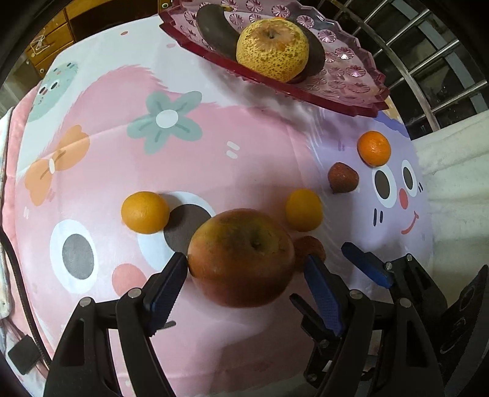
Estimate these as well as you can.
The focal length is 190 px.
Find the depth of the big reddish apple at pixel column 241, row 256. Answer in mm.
Approximately 93 mm.
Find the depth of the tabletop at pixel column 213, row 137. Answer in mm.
Approximately 156 mm.
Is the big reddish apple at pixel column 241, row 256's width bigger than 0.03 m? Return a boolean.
true
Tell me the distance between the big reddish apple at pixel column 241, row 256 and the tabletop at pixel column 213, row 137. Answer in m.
approx 0.11 m
